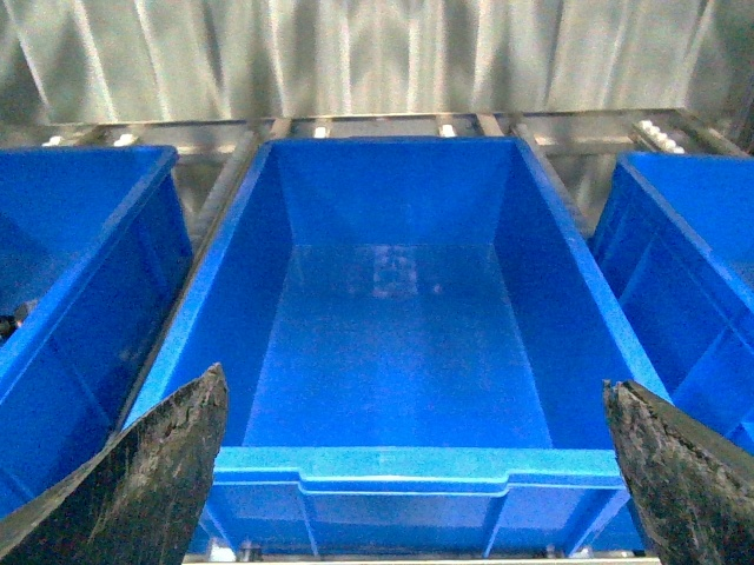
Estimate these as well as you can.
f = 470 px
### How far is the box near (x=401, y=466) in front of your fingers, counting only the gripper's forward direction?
11 cm.

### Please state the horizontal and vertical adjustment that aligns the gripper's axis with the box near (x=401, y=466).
1 cm to the right, 16 cm down.

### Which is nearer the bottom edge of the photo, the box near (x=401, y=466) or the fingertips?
The box near (x=401, y=466).

